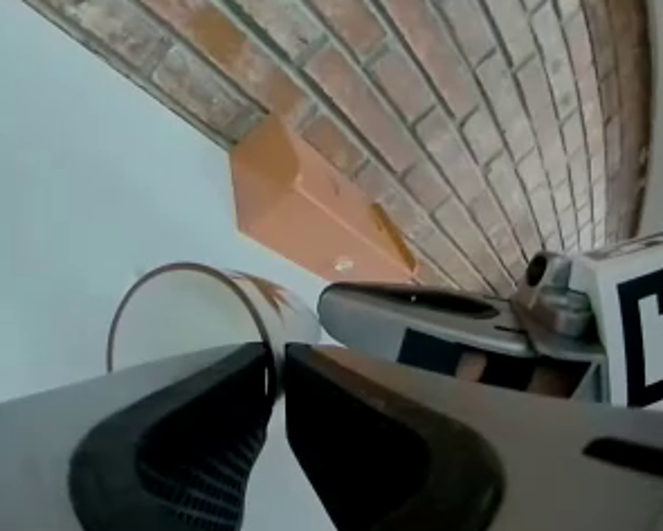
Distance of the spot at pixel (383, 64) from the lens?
0.349 m
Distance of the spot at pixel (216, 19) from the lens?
0.254 m
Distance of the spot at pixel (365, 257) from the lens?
0.373 m
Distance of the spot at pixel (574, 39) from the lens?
0.404 m
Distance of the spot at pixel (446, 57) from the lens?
0.366 m
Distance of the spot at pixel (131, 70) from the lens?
0.261 m
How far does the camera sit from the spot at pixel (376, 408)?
0.078 m
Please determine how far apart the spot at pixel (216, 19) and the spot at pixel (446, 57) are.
0.280 m
